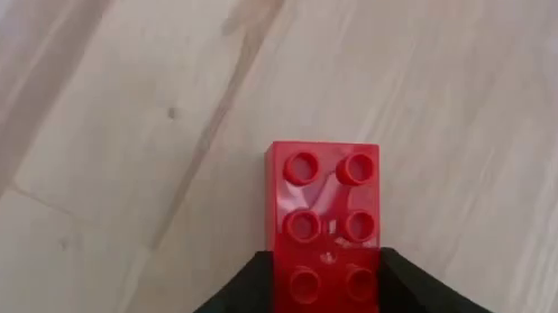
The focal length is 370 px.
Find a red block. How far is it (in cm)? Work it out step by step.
Position in the image: (326, 226)
Edges: (273, 255), (379, 254)
Span in pixels = sqrt((379 - 273)**2 + (255 - 254)**2) = 106 px
Real span ~ 3.0 cm
Distance from the camera = focal length * real span / span in pixels = 370 * 3.0 / 106 = 10.5 cm
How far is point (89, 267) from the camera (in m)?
0.11
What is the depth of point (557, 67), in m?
0.14
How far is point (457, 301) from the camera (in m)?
0.07
